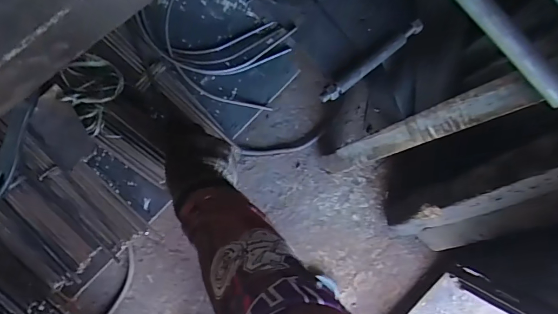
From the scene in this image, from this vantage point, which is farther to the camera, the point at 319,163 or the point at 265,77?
the point at 319,163

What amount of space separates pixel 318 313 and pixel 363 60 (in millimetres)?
458

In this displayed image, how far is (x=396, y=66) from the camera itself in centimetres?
87.9

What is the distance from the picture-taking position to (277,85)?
0.653 meters

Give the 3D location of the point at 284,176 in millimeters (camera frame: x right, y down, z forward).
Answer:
(13, 49, 1022)

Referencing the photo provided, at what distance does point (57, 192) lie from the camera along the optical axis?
607 mm

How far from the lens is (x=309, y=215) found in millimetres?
1031

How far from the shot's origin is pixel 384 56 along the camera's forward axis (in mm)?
634

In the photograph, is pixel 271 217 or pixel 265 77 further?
pixel 271 217

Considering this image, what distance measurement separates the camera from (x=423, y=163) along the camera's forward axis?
39.61 inches

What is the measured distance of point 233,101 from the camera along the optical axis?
64.9 centimetres

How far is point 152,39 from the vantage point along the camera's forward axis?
0.629m

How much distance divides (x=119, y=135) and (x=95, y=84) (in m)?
0.086

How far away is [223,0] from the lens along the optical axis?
0.653 m

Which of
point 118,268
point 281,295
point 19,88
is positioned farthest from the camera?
point 118,268

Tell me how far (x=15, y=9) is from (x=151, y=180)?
0.460 metres

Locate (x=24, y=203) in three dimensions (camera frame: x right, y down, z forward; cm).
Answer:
(-37.9, 7.0, 59.9)

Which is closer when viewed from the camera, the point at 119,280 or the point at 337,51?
the point at 337,51

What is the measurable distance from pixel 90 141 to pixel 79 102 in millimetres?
60

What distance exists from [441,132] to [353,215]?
382mm

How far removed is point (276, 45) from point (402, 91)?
0.368 metres

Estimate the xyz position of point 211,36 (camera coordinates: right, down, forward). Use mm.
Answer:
(-109, -195, 651)

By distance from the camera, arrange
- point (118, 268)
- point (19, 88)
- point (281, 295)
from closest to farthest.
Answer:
point (19, 88)
point (281, 295)
point (118, 268)
